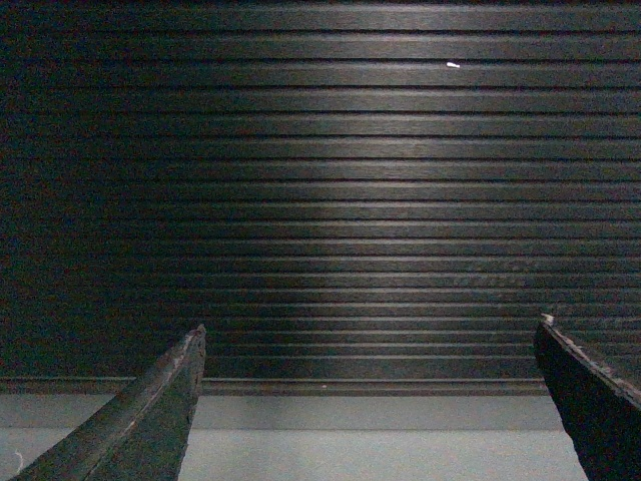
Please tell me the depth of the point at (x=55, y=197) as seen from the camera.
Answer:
0.416 metres
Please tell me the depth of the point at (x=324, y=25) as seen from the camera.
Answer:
0.345 metres
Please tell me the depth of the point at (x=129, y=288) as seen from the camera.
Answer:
0.475 metres
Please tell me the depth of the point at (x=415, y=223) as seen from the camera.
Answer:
0.437 metres
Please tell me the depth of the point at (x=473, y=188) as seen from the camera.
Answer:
0.414 metres
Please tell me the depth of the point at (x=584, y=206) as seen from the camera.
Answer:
0.424 metres
